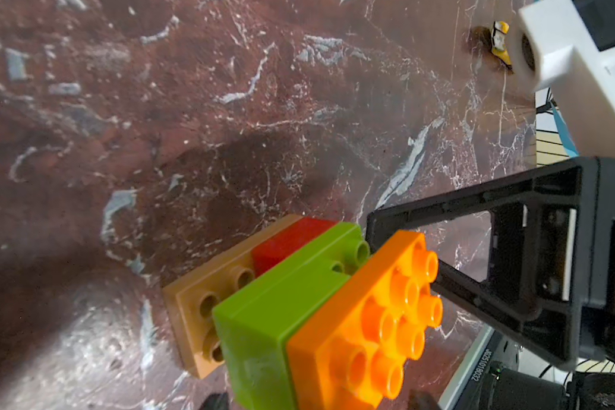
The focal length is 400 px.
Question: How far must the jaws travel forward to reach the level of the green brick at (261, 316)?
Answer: Close to 1.7 cm.

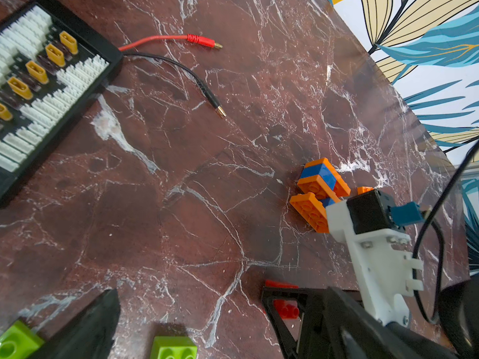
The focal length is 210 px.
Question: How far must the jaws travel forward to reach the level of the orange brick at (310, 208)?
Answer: Close to 15.9 cm.

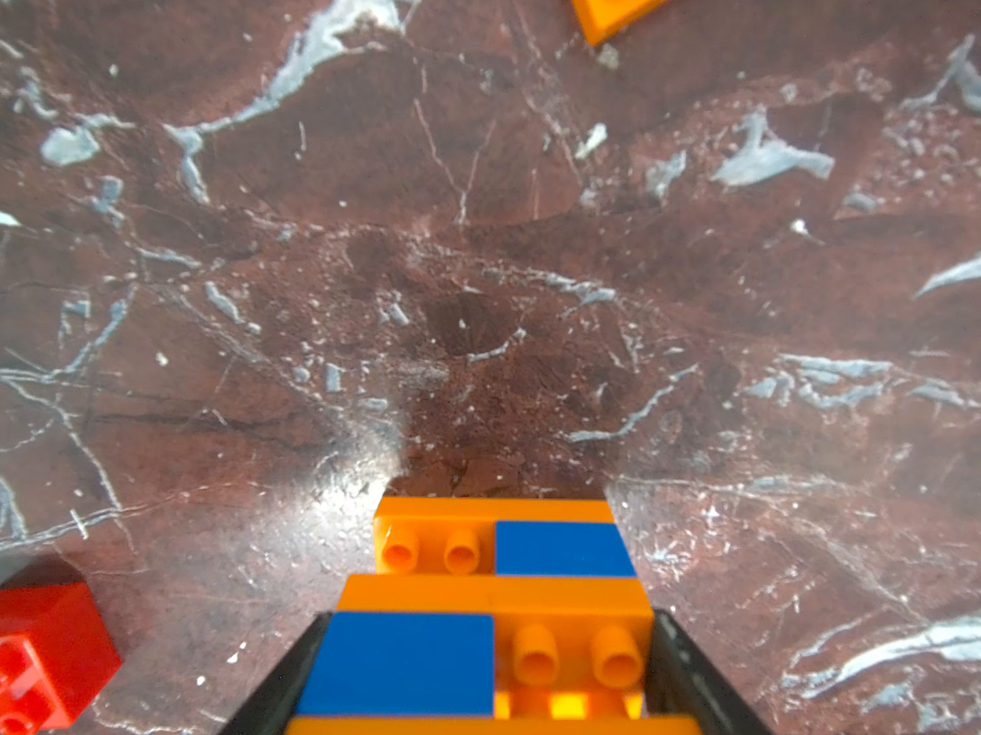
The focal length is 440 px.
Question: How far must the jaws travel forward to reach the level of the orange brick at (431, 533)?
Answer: Close to 1.9 cm.

